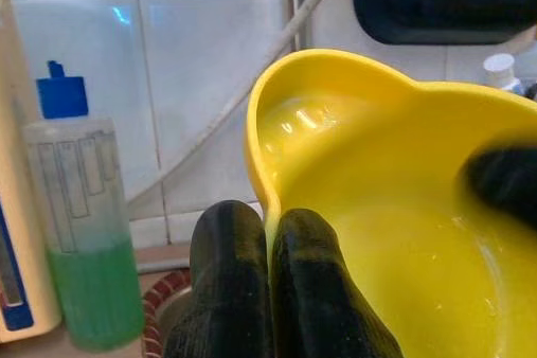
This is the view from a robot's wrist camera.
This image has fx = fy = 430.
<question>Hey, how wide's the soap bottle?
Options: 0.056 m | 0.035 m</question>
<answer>0.056 m</answer>
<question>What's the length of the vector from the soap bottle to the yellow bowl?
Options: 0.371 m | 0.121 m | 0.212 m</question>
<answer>0.212 m</answer>
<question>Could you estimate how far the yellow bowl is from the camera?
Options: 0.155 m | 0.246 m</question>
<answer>0.155 m</answer>
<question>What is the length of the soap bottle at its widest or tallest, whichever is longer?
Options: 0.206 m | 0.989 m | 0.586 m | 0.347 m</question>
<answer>0.206 m</answer>
